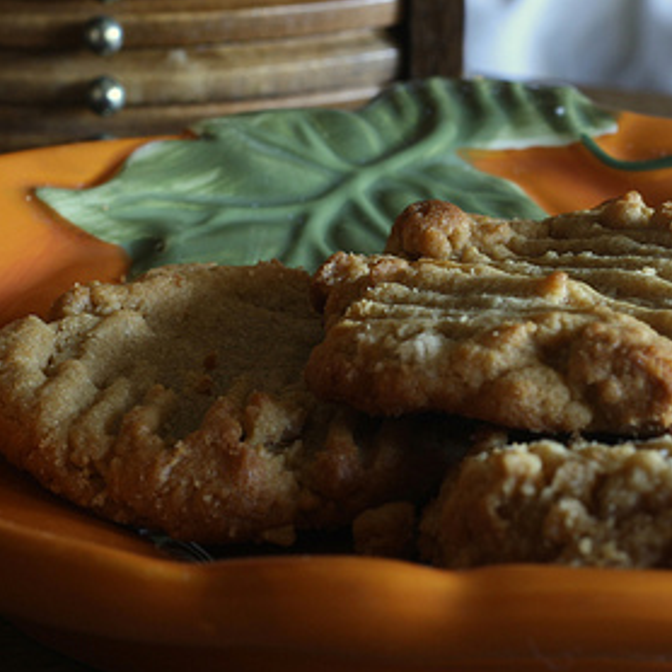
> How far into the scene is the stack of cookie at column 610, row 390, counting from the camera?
25.0 cm
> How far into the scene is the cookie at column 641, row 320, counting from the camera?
26.1 cm
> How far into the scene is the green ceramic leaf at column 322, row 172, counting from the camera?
36.5 cm
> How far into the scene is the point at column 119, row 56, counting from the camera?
50.6 cm
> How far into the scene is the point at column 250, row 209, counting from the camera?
35.3 cm
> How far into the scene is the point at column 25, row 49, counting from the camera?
50.2 cm
